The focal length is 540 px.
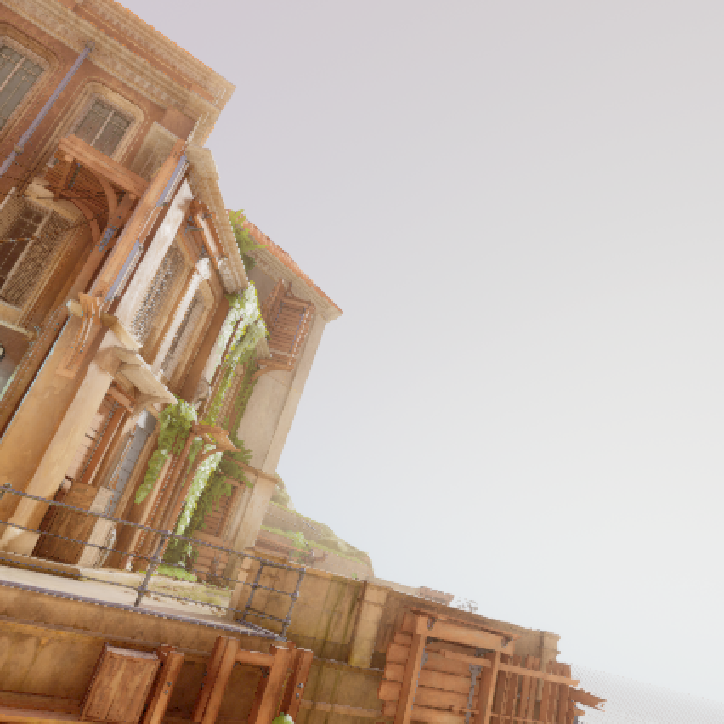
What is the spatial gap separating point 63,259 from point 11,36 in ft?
20.1

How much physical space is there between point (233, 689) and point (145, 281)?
860 cm

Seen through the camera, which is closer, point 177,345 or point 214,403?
point 177,345

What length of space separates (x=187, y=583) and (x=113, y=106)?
13.7 metres

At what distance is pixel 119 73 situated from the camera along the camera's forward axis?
16484 mm

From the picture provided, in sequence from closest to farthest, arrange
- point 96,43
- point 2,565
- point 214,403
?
1. point 2,565
2. point 96,43
3. point 214,403

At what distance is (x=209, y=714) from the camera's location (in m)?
6.70

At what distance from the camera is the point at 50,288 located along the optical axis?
14.3 m

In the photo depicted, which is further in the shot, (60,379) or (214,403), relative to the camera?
(214,403)

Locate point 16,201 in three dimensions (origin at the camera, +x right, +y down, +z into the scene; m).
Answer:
(-8.33, -3.87, 14.49)

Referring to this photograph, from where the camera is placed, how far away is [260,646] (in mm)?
7559

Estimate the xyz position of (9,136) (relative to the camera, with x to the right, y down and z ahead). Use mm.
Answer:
(-8595, -5514, 14752)

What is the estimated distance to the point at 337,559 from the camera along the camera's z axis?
1267 inches

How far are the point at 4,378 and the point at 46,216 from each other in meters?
4.21

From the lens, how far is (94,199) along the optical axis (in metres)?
14.8

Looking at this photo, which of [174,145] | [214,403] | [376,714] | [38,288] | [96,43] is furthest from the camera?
[214,403]

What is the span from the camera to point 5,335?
44.4ft

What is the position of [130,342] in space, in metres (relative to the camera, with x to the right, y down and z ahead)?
(-4.82, -0.37, 12.14)

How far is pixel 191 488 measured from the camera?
1874 cm

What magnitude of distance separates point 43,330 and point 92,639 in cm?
715

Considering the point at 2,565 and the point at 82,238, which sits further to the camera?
the point at 82,238

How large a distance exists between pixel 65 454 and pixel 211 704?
6200 millimetres

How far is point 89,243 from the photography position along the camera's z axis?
14.8m
